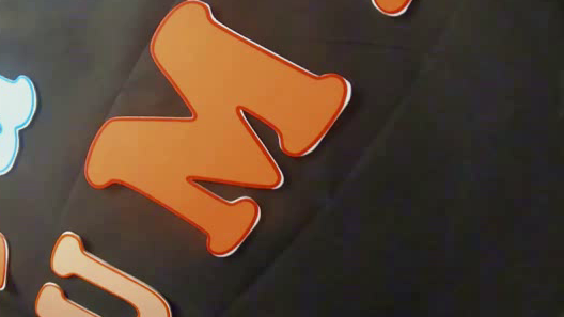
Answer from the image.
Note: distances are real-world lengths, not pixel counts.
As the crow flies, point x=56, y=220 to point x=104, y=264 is 0.132 meters.
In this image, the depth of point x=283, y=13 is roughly 0.494 meters.
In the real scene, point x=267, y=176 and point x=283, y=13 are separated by 0.292 meters, point to point.
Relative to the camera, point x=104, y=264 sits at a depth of 0.526 meters.
